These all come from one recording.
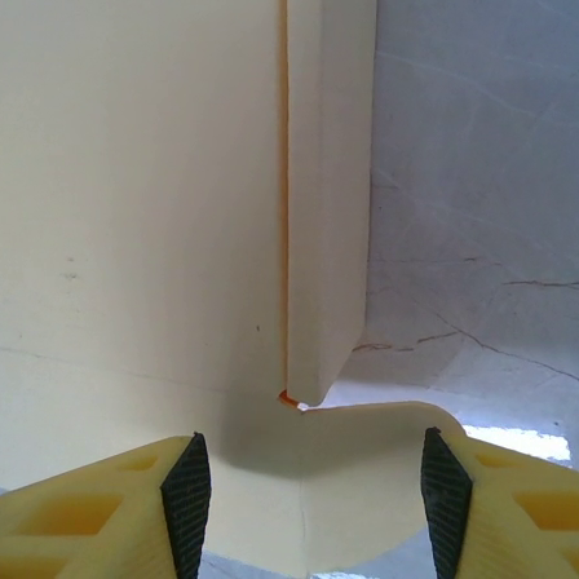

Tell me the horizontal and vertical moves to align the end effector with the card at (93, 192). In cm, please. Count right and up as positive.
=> (-4.4, 4.2)
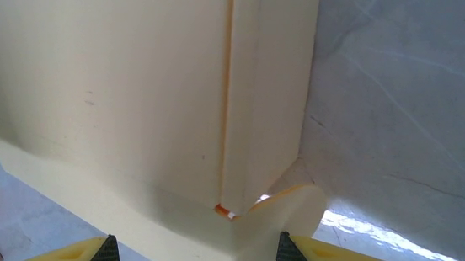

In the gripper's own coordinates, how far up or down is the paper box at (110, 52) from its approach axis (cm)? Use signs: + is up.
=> 5.1
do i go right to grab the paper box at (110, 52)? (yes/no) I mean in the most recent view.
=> no
